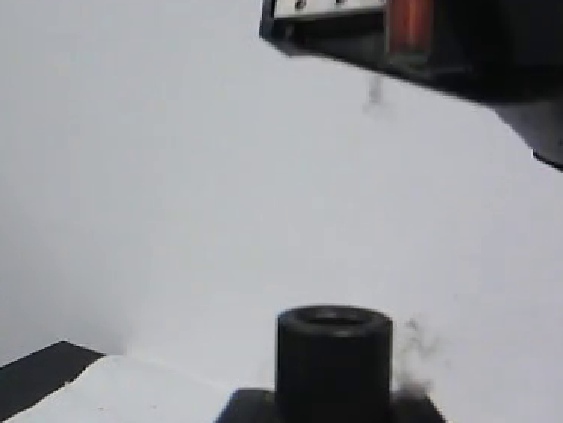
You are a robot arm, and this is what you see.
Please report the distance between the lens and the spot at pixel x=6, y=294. Close to 870 millimetres.
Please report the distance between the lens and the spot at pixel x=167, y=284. Close to 791 millimetres.
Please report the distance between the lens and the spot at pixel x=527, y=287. Close to 641 millimetres.
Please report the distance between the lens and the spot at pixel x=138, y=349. Close to 826 millimetres.
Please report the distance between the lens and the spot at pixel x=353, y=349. Close to 102 millimetres.
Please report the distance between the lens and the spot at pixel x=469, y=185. Close to 638 millimetres.
